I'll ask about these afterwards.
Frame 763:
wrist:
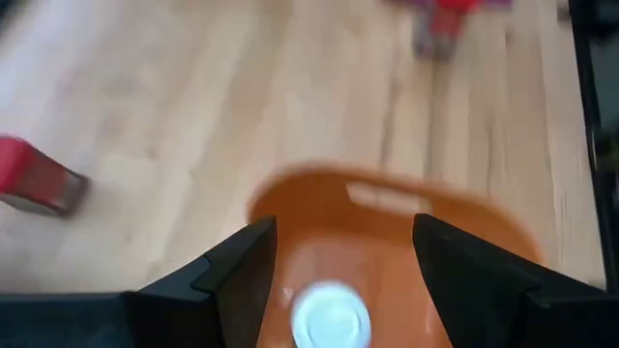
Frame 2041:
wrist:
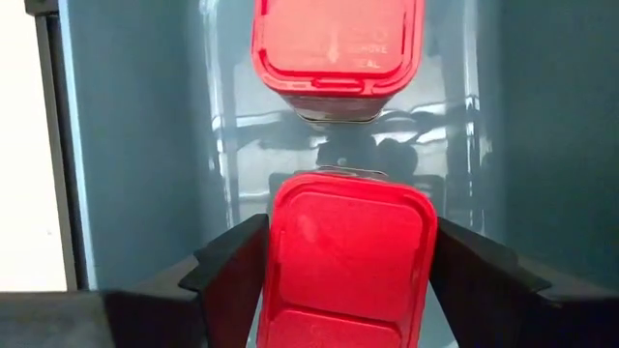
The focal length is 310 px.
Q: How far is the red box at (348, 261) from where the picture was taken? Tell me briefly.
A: Looks like 9.0 cm.
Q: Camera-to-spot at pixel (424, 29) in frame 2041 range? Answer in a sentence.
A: Its depth is about 16.7 cm.
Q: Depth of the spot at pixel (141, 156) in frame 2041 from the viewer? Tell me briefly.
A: Close to 13.5 cm.
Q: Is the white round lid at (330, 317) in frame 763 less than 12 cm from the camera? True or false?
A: false
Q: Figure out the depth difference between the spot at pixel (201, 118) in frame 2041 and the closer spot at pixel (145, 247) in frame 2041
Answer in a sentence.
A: The spot at pixel (201, 118) in frame 2041 is 4.5 cm farther back.
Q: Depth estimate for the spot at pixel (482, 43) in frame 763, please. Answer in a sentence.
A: I'd say 42.3 cm.
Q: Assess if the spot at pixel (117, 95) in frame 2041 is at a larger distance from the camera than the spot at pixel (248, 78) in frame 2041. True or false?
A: false
